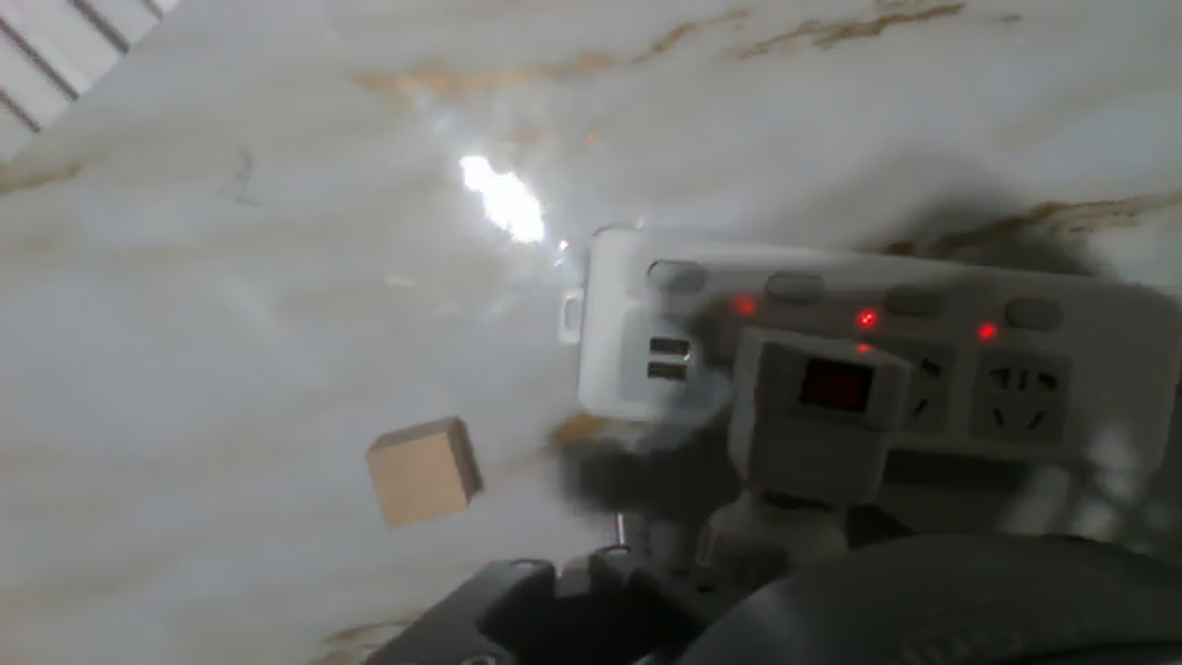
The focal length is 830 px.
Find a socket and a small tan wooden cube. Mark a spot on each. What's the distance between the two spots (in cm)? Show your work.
Socket: pixel (1024, 379), depth: about 29.8 cm
Small tan wooden cube: pixel (420, 459), depth: about 29.7 cm
Offset across the image: about 21.6 cm
Depth offset = 29.8 - 29.7 = 0.1 cm
Total distance = sqrt(offset across the image^2 + depth offset^2) = sqrt(21.6^2 + 0.1^2) = 21.6 cm
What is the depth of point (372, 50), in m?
0.311
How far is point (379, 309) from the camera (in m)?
0.320
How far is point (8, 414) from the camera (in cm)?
32.1
